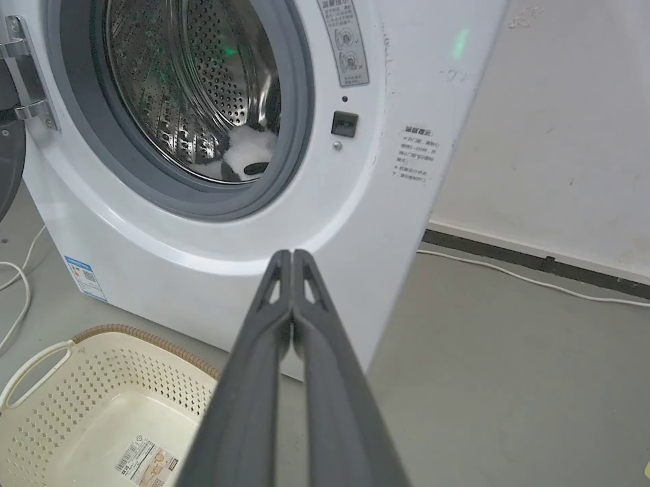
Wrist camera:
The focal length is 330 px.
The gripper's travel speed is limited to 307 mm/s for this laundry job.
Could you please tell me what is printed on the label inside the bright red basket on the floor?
The basket on the floor is cream-coloured rather than red, and the label inside it shows a barcode and some small print.
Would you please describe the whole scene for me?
A white front-loading washing machine stands on a grey floor with its door open, and a few light and dark items are inside its metal drum. A cream plastic basket with small holes sits on the floor in front of it, and thin white cords run along the floor. The dark gripper points in from the bottom of the view, and a plain white wall is on the right.
Give the 3D distance separating the spot at (x=248, y=157) and the spot at pixel (x=85, y=461).
56.0 cm
What's the distance to the spot at (x=248, y=157) from the camera position?
56.4 cm
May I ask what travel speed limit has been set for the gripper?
307 mm/s
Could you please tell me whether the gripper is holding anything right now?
No, the gripper's jaws are closed together and aren't holding anything.
Need depth of the spot at pixel (x=85, y=461) from the camera.
44.5 cm
what is distance of the spot at pixel (x=106, y=16) to the camera
42.4 cm
